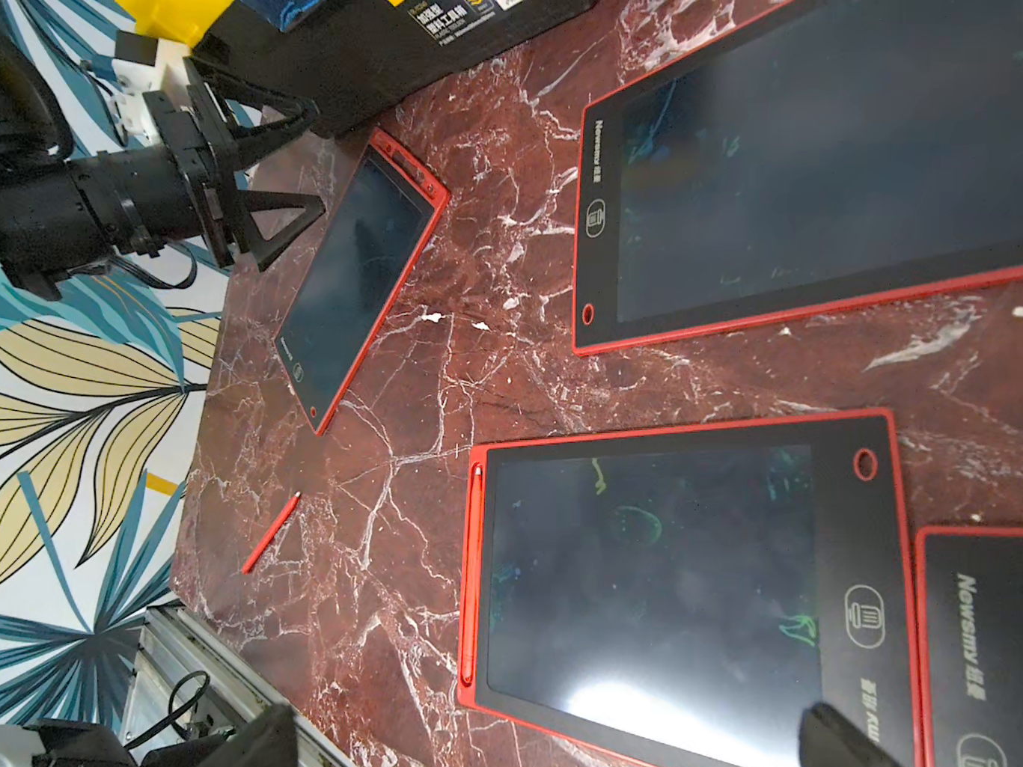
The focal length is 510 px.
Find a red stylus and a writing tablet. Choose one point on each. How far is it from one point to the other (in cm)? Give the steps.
Red stylus: pixel (272, 532), depth ≈ 47.0 cm
Writing tablet: pixel (355, 286), depth ≈ 43.5 cm
Offset across the image ≈ 22.2 cm
Depth offset = 47.0 - 43.5 = 3.5 cm
Straight-line distance = √(offset across the image² + depth offset²) = √(22.2² + 3.5²) = 22.5 cm
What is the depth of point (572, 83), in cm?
31.7
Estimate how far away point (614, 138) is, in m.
0.286
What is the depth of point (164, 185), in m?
0.334
